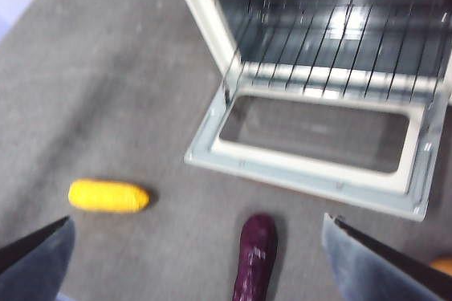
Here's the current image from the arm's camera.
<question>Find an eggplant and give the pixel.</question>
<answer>(254,272)</answer>
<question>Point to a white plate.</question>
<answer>No white plate in view.</answer>
